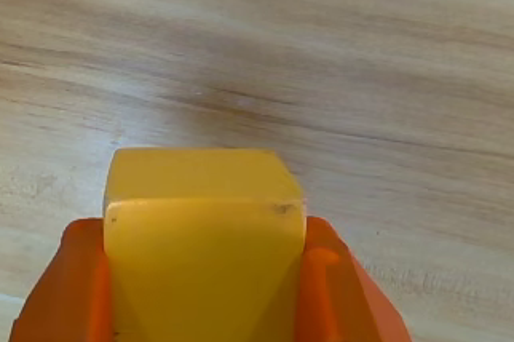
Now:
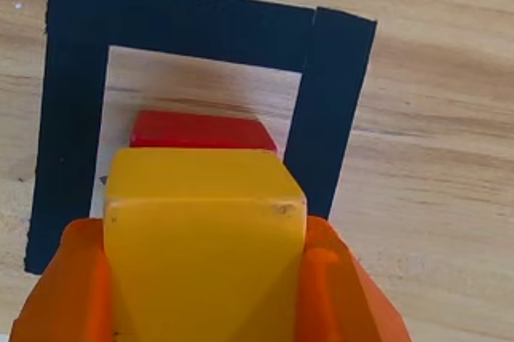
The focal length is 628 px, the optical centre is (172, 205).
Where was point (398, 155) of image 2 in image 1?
[17, 83]
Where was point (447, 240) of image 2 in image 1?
[70, 164]
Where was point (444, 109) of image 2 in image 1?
[51, 43]
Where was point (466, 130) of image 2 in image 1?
[72, 62]
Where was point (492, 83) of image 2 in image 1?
[88, 21]
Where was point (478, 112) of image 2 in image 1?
[80, 47]
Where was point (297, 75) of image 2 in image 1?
out of view
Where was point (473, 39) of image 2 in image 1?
out of view
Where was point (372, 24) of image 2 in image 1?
out of view
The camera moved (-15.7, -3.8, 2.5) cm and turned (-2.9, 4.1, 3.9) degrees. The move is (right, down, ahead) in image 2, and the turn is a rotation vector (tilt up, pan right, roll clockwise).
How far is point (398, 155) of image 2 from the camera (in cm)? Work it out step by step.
Same point in image 1: (17, 83)
Lens distortion: small
Without the rotation = (17, 83) rotated by (2.9, -4.1, -3.9) degrees = (-43, 59)
Shift in x = -43 − 398 = -441 px
Pixels from centre = -43 − 172 = -215 px
Depth = (focal length × move right − pixels from centre × move ahead) ÷ shift = (628 × (-15.7) − (-215) × 2.5) ÷ (-441) = (-9859.6 − (-537.5)) ÷ (-441) = -9322.1 ÷ (-441) = 21.1 cm
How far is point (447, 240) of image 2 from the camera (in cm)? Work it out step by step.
Same point in image 1: (70, 164)
Lens distortion: small
Without the rotation = (70, 164) rotated by (2.9, -4.1, -3.9) degrees = (19, 140)
Shift in x = 19 − 447 = -428 px
Pixels from centre = 19 − 172 = -153 px
Depth = (focal length × move right − pixels from centre × move ahead) ÷ shift = (628 × (-15.7) − (-153) × 2.5) ÷ (-428) = (-9859.6 − (-382.5)) ÷ (-428) = -9477.1 ÷ (-428) = 22.1 cm
